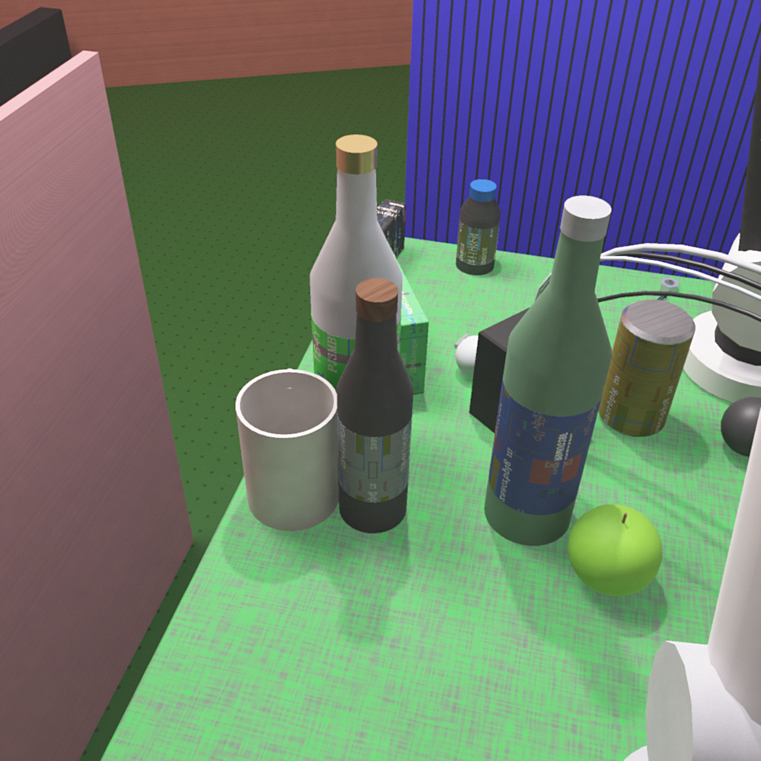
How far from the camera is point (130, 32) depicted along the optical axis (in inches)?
129.22

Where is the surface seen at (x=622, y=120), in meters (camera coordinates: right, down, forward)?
(0.353, -0.380, 1.237)

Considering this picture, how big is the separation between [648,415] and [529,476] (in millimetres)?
194

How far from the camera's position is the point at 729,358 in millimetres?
861

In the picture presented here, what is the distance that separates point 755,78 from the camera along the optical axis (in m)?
1.158

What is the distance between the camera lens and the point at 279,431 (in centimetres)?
75.5

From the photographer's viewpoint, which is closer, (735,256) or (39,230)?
(735,256)

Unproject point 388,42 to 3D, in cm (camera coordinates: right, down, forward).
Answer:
(3.4, -142.4, 356.2)

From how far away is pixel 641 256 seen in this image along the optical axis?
0.691m

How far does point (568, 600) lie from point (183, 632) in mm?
303

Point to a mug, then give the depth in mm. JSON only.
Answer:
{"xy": [289, 463], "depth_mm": 671}

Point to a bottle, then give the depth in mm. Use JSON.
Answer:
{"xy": [478, 230], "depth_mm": 992}

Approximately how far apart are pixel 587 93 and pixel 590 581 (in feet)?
2.680

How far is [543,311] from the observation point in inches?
23.38

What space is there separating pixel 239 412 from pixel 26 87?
2.724 metres

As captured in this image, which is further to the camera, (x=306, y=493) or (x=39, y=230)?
(x=39, y=230)

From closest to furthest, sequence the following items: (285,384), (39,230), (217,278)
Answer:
(285,384), (39,230), (217,278)

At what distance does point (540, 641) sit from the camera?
0.648 metres

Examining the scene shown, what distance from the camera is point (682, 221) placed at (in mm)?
1313
